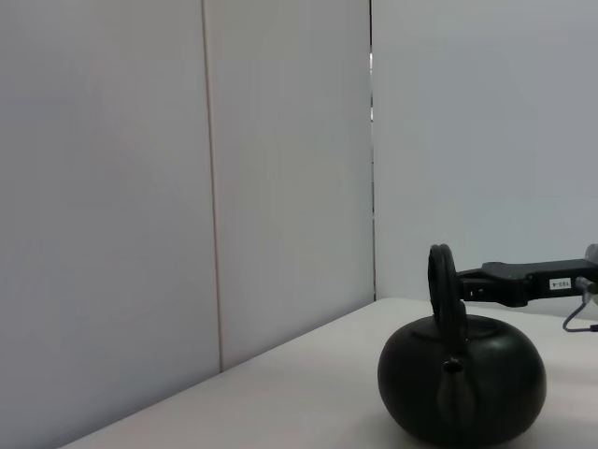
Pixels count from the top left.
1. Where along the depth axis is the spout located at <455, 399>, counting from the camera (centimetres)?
43 centimetres.
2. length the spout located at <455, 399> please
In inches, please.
2 inches.
